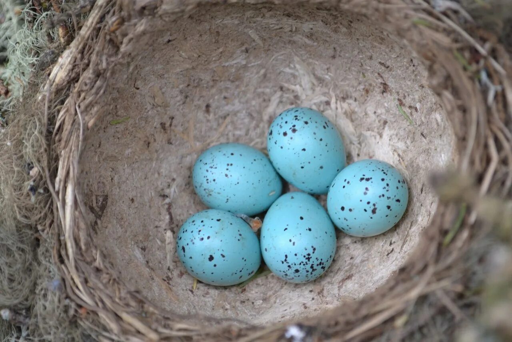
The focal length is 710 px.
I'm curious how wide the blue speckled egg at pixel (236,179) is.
2.0 centimeters.
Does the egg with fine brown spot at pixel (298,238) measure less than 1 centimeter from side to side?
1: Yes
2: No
2
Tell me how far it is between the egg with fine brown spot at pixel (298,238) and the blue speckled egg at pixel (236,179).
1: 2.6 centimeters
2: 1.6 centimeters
1
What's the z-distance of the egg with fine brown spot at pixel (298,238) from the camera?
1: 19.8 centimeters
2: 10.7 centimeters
1
